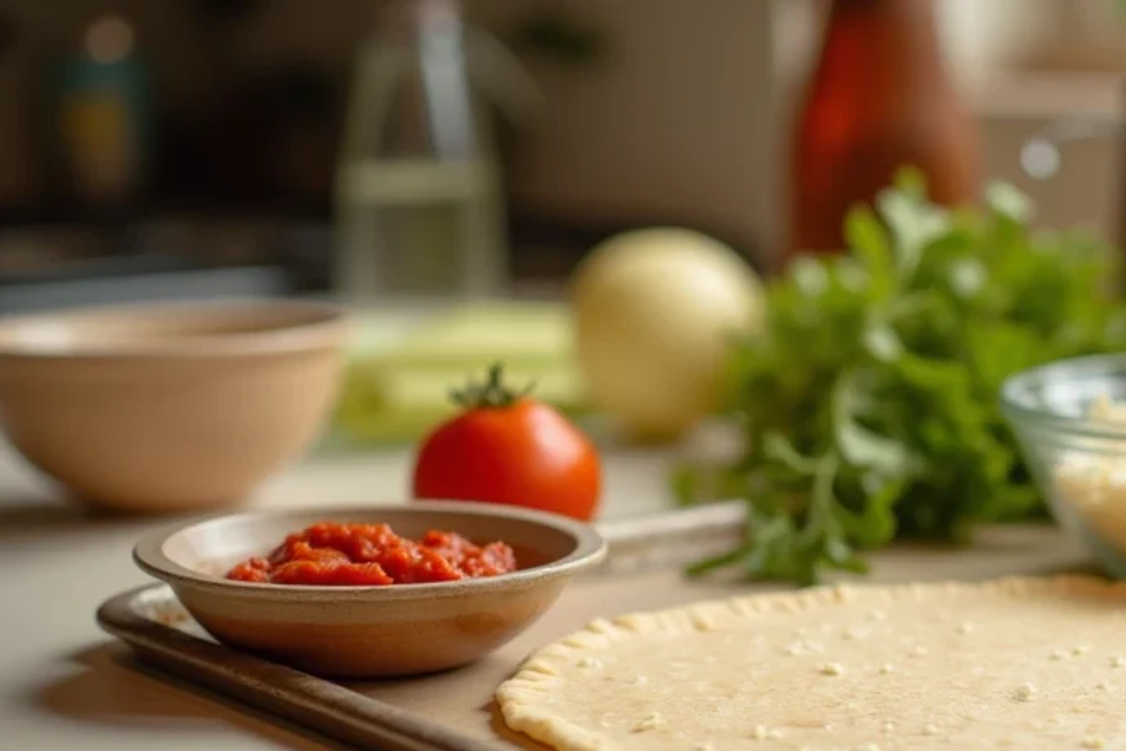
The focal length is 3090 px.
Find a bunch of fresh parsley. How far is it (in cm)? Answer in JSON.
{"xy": [901, 381], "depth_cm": 110.0}
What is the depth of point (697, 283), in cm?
124.3
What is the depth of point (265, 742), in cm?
84.1
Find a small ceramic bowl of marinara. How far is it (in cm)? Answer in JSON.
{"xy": [371, 580], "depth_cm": 87.5}
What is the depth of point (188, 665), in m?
0.884
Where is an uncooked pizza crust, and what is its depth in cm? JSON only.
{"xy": [1017, 702], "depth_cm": 84.5}
